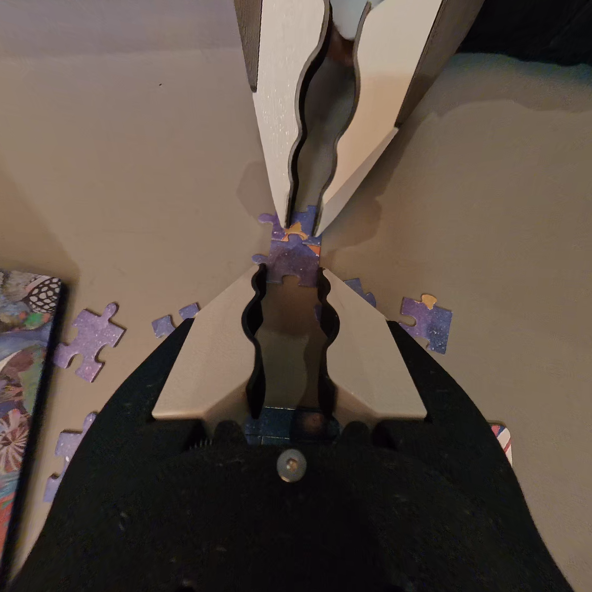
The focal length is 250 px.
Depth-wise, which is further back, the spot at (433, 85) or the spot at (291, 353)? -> the spot at (433, 85)
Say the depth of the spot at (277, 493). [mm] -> 46 mm
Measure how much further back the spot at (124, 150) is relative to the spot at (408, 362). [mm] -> 84 mm
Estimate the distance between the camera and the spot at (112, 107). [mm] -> 168 mm
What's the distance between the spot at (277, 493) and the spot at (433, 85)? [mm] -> 265 mm
